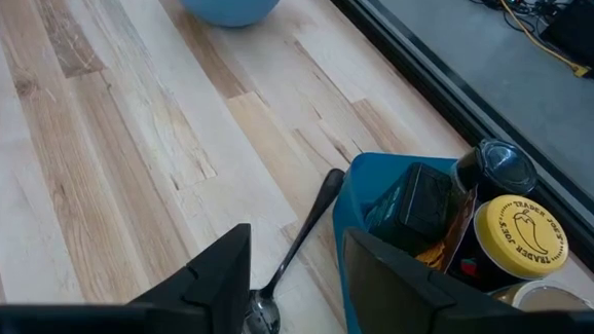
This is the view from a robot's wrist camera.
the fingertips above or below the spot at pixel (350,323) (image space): above
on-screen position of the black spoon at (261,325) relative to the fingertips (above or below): below
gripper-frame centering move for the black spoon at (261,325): left 14 millimeters, down 115 millimeters
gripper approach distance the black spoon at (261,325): 83 millimeters
